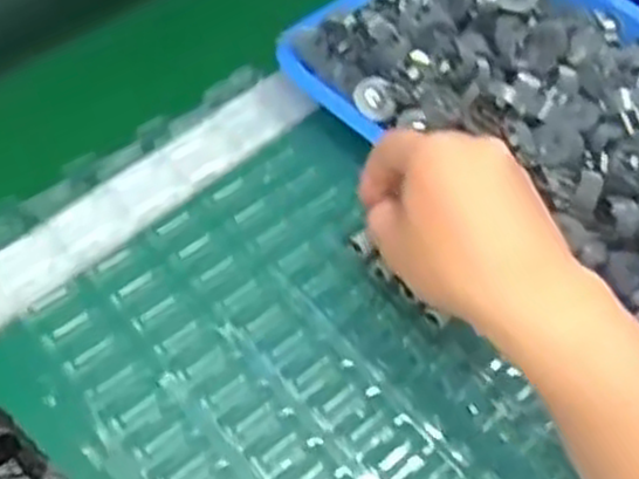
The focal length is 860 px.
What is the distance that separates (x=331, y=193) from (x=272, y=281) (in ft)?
0.247

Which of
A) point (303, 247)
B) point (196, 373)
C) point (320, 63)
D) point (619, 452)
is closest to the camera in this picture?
point (619, 452)

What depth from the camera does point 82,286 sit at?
461mm

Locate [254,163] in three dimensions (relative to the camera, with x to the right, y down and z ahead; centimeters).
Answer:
(-4.1, -4.8, 54.4)

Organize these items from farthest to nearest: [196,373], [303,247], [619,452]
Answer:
[303,247]
[196,373]
[619,452]

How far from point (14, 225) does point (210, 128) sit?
141mm

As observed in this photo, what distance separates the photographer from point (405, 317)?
49.1 cm

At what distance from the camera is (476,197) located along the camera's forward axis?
430mm

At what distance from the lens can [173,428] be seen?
431 mm

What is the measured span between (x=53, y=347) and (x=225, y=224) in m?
0.126

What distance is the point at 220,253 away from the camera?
0.499 meters

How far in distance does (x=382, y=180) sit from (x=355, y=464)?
157mm

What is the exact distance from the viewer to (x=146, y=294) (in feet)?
1.563

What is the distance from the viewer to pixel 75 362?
444mm

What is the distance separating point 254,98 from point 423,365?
211 mm

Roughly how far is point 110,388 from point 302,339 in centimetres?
10.6

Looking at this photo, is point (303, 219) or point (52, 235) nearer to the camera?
point (52, 235)

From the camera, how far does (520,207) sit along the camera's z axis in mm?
433

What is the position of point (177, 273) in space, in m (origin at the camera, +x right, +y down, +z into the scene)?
(-0.082, 0.019, 0.491)

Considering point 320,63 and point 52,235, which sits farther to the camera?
point 320,63

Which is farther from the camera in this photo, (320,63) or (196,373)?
(320,63)

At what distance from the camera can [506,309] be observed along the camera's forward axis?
0.410 m

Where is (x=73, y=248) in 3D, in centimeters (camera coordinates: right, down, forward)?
(-13.9, 0.5, 47.9)
